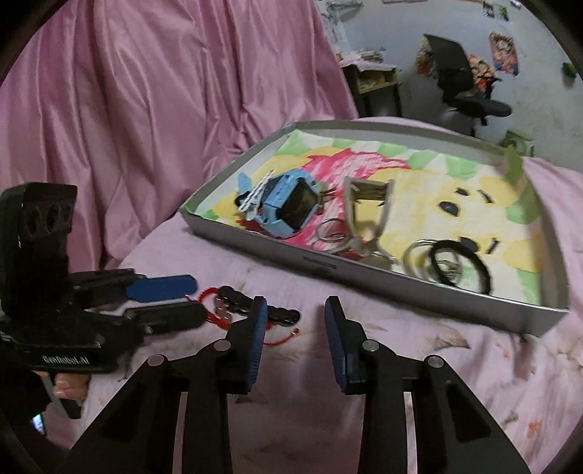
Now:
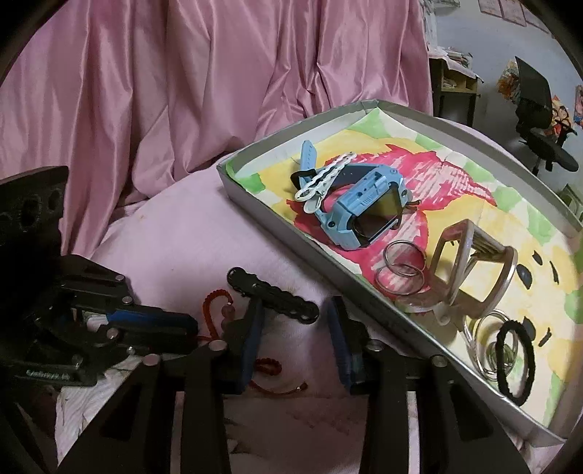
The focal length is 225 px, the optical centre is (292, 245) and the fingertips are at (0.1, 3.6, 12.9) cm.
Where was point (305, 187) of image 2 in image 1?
[243, 203]
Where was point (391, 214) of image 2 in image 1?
[310, 202]
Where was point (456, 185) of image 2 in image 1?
[370, 166]
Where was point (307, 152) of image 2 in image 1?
[243, 181]
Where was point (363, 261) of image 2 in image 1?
[300, 242]
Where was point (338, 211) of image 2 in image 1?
[266, 209]
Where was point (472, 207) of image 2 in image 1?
[386, 177]
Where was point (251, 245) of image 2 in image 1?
[221, 260]
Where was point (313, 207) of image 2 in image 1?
[252, 215]
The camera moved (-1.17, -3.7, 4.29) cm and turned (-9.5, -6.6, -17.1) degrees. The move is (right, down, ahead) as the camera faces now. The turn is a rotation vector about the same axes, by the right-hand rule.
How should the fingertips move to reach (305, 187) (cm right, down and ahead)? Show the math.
Same point in image 1: (243, 203)
Lens distortion: small
Without the rotation = (243, 203) rotated by (9.5, 6.6, 17.1) degrees = (288, 155)
Parallax in y = 155 - 187 = -32 px
Pixels from centre = 155 - 245 = -90 px
Depth = (focal length · move down - pixels from centre · move ahead) / parallax = (225 · (-3.7) - (-90) · 4.29) / (-32) = (-832.5 - (-386.1)) / (-32) = -446.4 / (-32) = 13.9 cm
Right of the camera = (x - centre x) · depth / focal length = (305 - 292) · 13.9 / 225 = 0.8 cm
Down from the camera = (y - centre y) · depth / focal length = (187 - 245) · 13.9 / 225 = -3.6 cm
Offset = (right, down, depth) - fingertips = (0.8, -3.6, 13.9) - (0.1, 3.6, 12.9) = (0.7, -7.2, 1.0) cm
Between the fingers? no
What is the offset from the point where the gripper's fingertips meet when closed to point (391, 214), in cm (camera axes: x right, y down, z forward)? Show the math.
Same point in image 1: (310, 202)
Lens distortion: small
Without the rotation = (310, 202) rotated by (9.5, 6.6, 17.1) degrees = (356, 173)
Parallax in y = 173 - 214 = -41 px
Pixels from centre = 173 - 245 = -72 px
Depth = (focal length · move down - pixels from centre · move ahead) / parallax = (225 · (-3.7) - (-72) · 4.29) / (-41) = (-832.5 - (-308.88)) / (-41) = -523.62 / (-41) = 12.8 cm
Right of the camera ≈ 6.1 cm
Down from the camera ≈ -1.9 cm
Offset = (right, down, depth) - fingertips = (6.1, -1.9, 12.8) - (0.1, 3.6, 12.9) = (6.0, -5.5, -0.1) cm
Between the fingers? no
